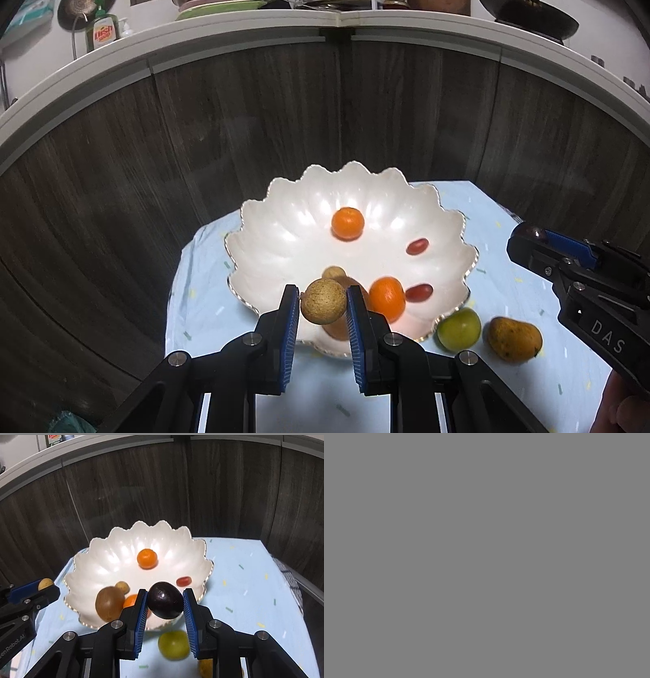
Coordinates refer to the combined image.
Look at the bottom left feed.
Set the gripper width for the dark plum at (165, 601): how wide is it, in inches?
About 1.1 in
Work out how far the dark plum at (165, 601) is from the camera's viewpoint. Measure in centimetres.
About 10.7 cm
